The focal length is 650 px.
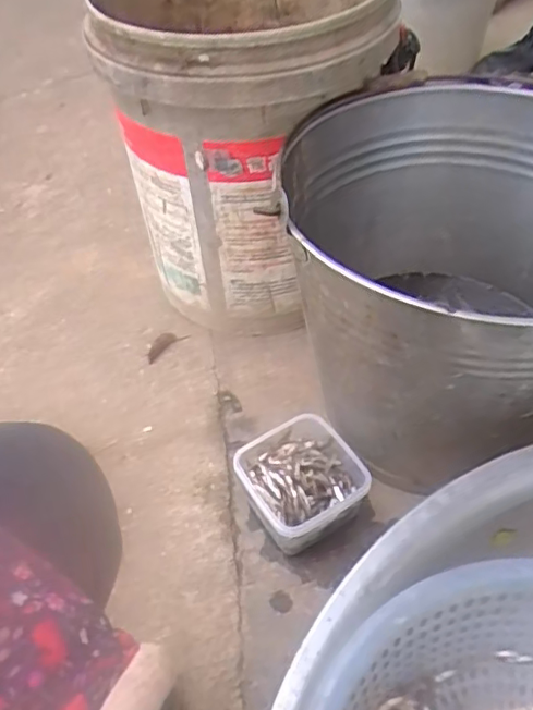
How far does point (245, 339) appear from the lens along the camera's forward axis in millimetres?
797

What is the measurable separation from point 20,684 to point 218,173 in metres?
0.523

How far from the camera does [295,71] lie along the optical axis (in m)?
0.559

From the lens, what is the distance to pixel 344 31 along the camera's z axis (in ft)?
1.901

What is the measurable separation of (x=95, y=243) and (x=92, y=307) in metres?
0.149

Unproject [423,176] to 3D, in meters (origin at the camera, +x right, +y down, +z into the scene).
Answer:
(0.160, -0.182, 0.666)

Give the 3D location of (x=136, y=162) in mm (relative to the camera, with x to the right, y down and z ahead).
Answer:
(-140, -207, 692)

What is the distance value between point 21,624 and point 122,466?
519mm

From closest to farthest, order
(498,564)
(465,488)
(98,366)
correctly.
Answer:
1. (498,564)
2. (465,488)
3. (98,366)

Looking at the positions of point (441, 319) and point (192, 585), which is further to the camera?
point (192, 585)

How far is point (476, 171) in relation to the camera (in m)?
0.653

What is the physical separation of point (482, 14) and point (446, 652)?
1.120m

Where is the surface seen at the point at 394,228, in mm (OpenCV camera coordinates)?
(139, -139, 711)

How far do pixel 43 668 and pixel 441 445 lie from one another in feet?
1.435

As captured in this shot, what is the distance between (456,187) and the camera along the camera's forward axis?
0.672m

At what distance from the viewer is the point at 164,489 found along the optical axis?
2.224 ft

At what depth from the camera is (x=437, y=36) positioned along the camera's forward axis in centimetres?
115.6

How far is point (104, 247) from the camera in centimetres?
99.4

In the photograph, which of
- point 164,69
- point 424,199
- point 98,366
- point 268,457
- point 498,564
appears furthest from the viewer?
point 98,366

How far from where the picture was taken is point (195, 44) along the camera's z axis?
0.559m

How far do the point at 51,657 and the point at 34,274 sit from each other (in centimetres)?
83.0

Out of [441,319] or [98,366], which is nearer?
[441,319]

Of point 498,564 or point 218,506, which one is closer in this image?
point 498,564
